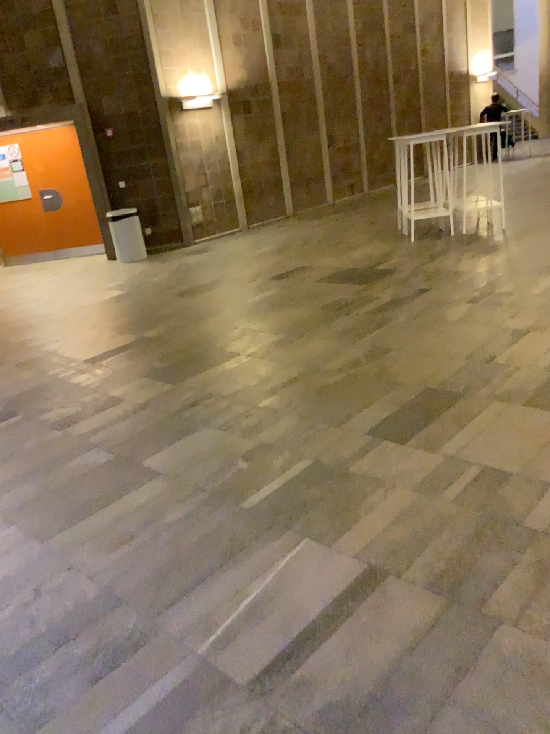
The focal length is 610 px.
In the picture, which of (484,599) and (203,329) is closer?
(484,599)

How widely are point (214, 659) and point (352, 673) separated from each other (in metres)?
0.40

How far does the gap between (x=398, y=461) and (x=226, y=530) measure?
32.1 inches

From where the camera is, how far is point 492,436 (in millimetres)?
2748

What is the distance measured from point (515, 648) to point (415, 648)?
268 mm

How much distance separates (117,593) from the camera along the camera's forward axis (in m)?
2.10

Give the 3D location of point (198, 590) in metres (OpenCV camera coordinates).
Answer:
(-0.26, 0.78, 2.05)

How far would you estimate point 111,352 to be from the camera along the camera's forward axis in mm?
4805

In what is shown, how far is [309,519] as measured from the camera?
236cm

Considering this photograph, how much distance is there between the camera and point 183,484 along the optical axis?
9.05 ft

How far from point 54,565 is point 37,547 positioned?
18 centimetres

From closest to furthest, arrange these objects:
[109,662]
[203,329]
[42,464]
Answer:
[109,662], [42,464], [203,329]

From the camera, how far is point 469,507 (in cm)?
227

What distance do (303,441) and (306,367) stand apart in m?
0.98

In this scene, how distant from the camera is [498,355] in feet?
11.8

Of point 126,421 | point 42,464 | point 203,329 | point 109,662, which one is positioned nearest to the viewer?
point 109,662

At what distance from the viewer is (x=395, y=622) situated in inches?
70.9

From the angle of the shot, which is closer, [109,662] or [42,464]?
[109,662]

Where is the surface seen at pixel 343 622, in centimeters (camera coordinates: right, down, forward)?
(21, 79, 183)

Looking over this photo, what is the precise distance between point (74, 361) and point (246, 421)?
2.05 metres

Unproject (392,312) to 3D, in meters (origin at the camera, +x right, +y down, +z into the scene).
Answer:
(0.92, -0.36, 4.69)

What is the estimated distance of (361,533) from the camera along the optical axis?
222cm

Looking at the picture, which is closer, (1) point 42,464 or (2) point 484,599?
(2) point 484,599
